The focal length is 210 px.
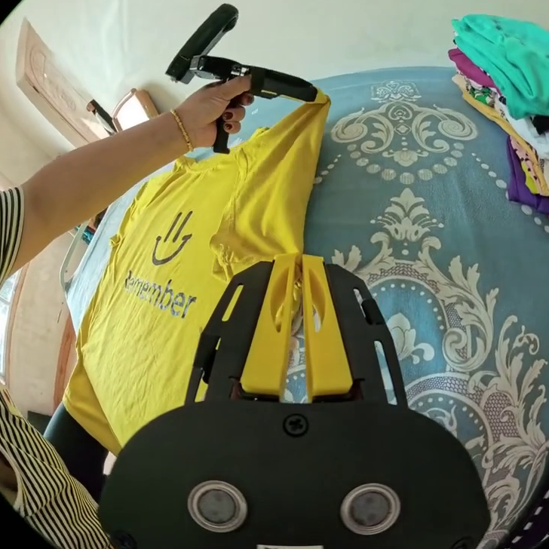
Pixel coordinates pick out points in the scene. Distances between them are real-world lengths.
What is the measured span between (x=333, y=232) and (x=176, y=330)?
0.927ft

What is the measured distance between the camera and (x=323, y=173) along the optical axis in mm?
306

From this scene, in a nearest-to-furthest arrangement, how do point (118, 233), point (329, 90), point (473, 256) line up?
point (473, 256) → point (329, 90) → point (118, 233)

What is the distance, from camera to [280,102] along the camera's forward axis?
511 millimetres

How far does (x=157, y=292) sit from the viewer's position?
39.3cm

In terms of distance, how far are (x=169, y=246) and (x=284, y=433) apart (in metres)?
0.471

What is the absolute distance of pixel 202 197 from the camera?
18.26 inches

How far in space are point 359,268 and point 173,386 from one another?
30.9cm

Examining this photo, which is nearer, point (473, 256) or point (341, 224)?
point (473, 256)

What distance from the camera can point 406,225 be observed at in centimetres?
21.0

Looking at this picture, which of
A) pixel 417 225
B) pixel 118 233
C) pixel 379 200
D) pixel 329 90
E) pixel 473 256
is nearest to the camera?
pixel 473 256

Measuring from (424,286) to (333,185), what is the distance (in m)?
0.193

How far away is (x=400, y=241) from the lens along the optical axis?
0.677 feet

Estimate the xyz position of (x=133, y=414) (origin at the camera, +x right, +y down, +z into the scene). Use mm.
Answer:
(-261, 255, 292)

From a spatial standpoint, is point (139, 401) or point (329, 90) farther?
point (329, 90)

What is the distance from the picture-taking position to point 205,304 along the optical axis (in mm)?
311

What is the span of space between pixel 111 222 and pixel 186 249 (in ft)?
2.926

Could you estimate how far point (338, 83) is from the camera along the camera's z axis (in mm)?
429

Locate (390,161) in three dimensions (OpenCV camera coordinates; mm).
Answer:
(169, -166, 254)

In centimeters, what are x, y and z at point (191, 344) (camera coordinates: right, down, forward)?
(-12.2, 10.3, 29.2)

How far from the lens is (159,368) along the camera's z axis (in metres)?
0.306

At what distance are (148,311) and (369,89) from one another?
712 mm

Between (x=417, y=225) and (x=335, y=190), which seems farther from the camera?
(x=335, y=190)
